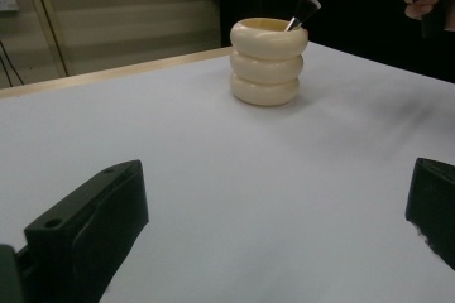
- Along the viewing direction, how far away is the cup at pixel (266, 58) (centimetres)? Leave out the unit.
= 34.1
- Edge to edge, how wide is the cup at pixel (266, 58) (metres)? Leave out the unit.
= 0.096
